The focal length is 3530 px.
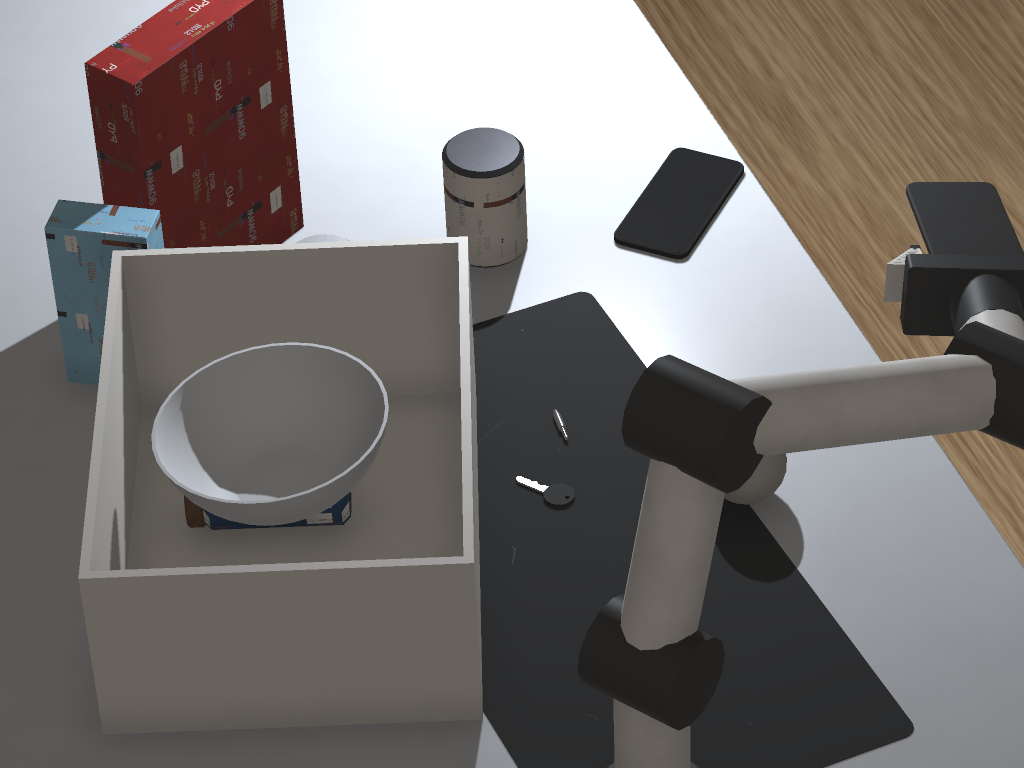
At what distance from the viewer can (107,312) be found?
291.2 cm

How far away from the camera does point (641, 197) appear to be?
327.1 centimetres

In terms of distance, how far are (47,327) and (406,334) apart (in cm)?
35.5

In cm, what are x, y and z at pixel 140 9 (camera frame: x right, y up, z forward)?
(-37.4, 37.7, 354.8)

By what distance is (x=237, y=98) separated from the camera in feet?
10.19

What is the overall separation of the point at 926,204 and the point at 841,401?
0.39 m

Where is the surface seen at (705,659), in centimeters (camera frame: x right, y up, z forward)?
(14.0, -19.9, 255.0)

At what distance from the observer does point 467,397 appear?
281.5cm

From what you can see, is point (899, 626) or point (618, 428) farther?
point (618, 428)

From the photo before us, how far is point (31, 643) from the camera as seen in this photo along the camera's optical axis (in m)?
2.86

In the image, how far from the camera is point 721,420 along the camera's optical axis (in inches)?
96.08

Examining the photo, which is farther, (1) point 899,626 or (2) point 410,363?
(2) point 410,363

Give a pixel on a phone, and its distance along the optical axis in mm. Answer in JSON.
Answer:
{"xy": [962, 219], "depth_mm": 2823}

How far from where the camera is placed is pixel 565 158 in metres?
3.33

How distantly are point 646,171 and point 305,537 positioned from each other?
0.58 metres

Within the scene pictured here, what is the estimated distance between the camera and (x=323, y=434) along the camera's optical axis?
9.582ft

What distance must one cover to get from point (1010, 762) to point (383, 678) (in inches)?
19.30

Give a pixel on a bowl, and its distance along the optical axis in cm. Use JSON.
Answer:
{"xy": [272, 432], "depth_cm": 293.1}

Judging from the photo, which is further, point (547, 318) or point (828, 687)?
point (547, 318)
